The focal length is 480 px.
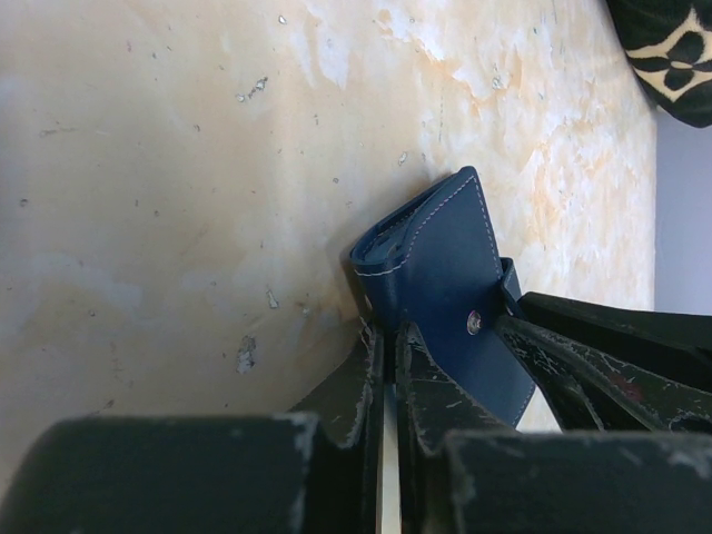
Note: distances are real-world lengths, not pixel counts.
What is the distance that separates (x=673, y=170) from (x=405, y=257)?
2.041 ft

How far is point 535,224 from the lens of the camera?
0.855ft

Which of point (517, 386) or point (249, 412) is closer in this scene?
point (249, 412)

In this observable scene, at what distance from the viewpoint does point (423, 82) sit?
17.4 cm

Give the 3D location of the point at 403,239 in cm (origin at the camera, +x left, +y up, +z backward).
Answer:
(-1.4, 0.8, -14.1)

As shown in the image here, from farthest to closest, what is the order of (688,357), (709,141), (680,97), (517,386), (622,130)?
(709,141)
(680,97)
(622,130)
(517,386)
(688,357)

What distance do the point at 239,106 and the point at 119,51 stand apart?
0.091ft

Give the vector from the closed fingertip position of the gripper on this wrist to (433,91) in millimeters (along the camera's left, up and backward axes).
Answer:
(-19, 85, -30)

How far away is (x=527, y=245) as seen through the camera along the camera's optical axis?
0.827 ft

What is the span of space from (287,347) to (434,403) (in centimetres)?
5.7

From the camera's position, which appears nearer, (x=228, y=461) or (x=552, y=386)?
(x=228, y=461)

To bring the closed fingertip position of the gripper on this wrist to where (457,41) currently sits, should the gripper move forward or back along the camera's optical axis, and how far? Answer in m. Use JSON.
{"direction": "forward", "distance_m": 0.043}

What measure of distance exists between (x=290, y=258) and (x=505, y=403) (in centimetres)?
11.3

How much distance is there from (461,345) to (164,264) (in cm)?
10.2

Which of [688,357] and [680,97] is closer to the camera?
[688,357]

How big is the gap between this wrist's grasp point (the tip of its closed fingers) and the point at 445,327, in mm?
21

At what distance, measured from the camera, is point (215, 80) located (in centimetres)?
11.1

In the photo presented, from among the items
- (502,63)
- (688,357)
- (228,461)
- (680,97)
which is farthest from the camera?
(680,97)

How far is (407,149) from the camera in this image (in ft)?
0.550

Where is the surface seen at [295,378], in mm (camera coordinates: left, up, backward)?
(16, -30, -131)

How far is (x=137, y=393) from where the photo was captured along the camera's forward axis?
0.327 feet

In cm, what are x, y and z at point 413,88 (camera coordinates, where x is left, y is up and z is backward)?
(-2.0, 6.3, -16.9)

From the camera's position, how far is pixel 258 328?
12.2 centimetres

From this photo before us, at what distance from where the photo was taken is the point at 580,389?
0.142 meters

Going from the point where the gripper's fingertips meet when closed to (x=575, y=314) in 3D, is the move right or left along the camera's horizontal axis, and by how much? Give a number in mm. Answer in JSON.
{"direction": "right", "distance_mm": 64}

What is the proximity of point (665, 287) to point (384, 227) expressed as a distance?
2.032 ft

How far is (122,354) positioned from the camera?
0.097 m
